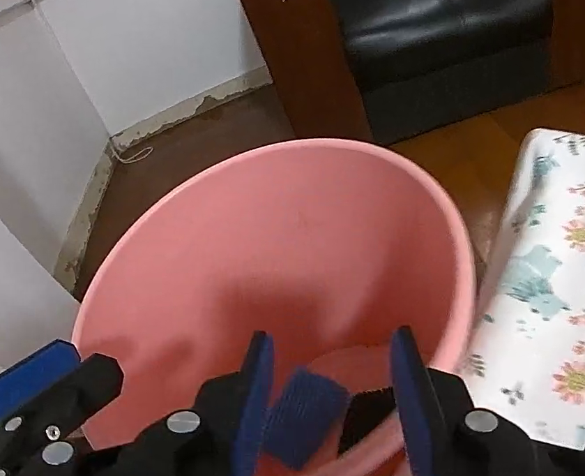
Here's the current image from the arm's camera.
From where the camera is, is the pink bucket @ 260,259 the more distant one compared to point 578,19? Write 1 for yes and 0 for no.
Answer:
0
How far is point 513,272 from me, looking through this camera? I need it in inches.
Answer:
7.4 inches
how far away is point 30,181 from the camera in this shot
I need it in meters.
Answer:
1.162 meters
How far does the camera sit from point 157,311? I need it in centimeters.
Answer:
28.5 centimeters
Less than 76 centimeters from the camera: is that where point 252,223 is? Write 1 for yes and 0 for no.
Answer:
1
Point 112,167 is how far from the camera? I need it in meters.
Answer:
1.654 meters
